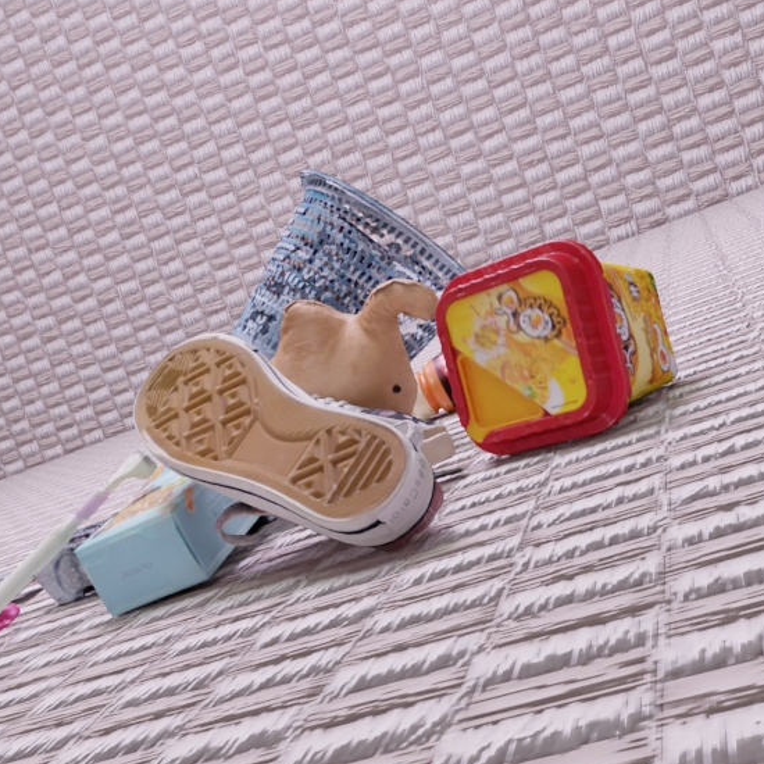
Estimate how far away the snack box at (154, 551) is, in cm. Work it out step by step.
Edges: (106, 609), (231, 499)
True size parallel to the image plane ≈ 10.9 cm
Size in pixels = √((231 − 106)² + (609 − 499)²) = 167 px
Focal length ≈ 1270 px
Distance from the camera = focal length × true size ÷ size in pixels = 1270 × 10.9 ÷ 167 = 82.9 cm
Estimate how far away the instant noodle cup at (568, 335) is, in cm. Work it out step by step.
Edges: (446, 370), (663, 315)
True size parallel to the image plane ≈ 13.9 cm
Size in pixels = √((663 − 446)² + (370 − 315)²) = 224 px
Distance from the camera = focal length × true size ÷ size in pixels = 1270 × 13.9 ÷ 224 = 78.8 cm
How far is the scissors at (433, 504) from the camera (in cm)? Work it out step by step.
Edges: (248, 531), (466, 475)
True size parallel to the image plane ≈ 14.9 cm
Size in pixels = √((466 − 248)² + (531 − 475)²) = 225 px
Distance from the camera = focal length × true size ÷ size in pixels = 1270 × 14.9 ÷ 225 = 84.1 cm
